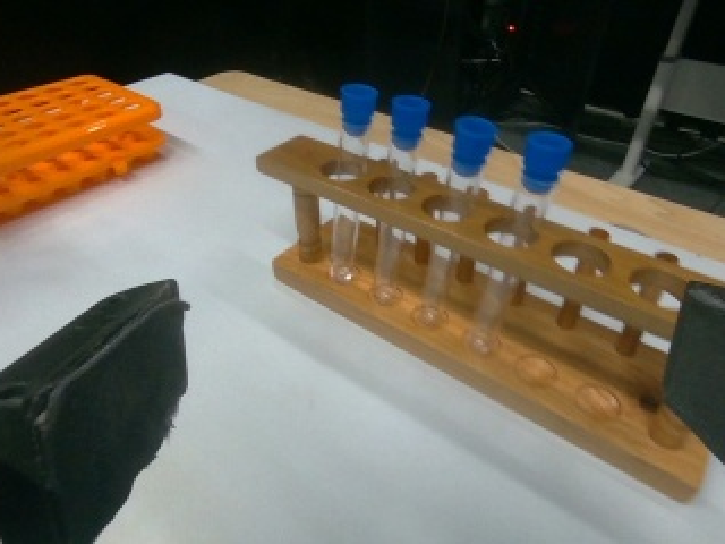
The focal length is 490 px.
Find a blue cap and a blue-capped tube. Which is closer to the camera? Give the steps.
Blue cap: at (408, 107), depth ≈ 20.5 cm
Blue-capped tube: at (549, 148), depth ≈ 17.7 cm
Comparison: 17.7 < 20.5
Answer: blue-capped tube
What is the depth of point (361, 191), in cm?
23.1
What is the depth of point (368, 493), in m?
0.208
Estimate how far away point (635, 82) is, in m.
1.890
